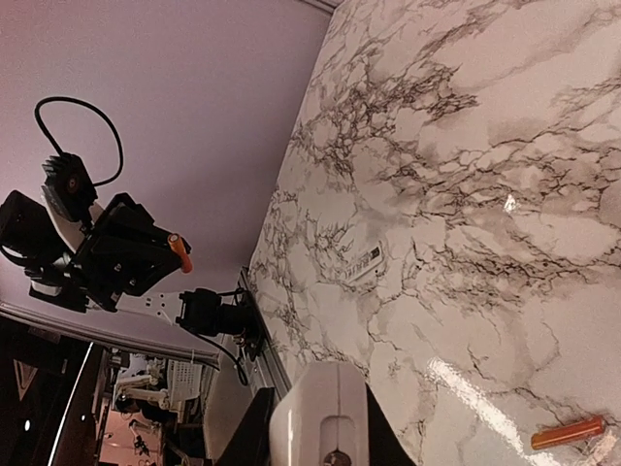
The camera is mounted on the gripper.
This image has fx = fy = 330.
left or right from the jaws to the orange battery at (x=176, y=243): Left.
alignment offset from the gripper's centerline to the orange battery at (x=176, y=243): 10 cm to the left, then 3 cm down.
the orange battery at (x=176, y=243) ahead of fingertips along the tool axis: 16 cm.
